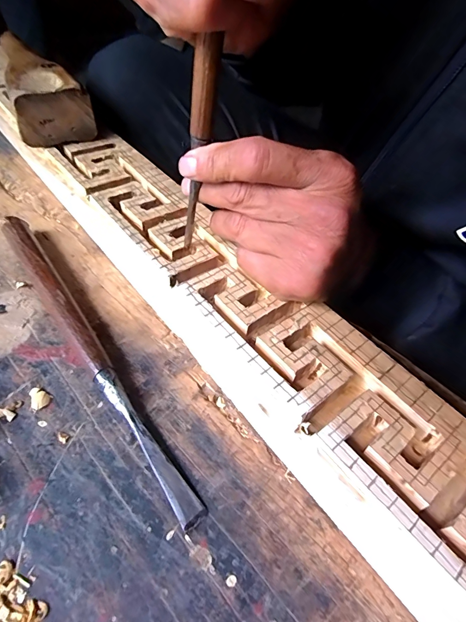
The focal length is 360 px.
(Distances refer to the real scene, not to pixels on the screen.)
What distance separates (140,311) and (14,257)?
114 mm

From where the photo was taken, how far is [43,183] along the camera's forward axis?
1.154ft

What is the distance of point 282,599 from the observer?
15.9cm

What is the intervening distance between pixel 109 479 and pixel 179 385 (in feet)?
0.203

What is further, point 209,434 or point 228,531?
point 209,434

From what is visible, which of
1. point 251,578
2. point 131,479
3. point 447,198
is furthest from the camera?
point 447,198

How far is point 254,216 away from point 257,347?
0.076m

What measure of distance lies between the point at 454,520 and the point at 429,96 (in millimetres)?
216

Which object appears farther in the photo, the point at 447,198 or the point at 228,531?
the point at 447,198

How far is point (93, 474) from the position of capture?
185 millimetres

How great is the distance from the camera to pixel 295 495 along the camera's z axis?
0.186 meters

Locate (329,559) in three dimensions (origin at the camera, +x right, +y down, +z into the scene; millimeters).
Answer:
(45, 115, 169)

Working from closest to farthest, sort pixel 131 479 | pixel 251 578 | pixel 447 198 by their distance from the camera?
1. pixel 251 578
2. pixel 131 479
3. pixel 447 198

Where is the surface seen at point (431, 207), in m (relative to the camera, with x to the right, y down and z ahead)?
(0.120, -0.063, 0.220)

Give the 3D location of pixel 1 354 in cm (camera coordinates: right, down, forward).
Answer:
(-14.4, 2.7, 22.5)

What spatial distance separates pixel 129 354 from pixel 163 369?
0.025m

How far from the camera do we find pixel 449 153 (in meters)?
0.205

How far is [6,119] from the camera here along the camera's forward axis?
1.236 feet

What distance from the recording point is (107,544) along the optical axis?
6.57 inches

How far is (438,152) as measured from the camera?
209 millimetres

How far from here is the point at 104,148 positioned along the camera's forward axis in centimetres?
34.4

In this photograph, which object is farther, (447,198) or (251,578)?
(447,198)
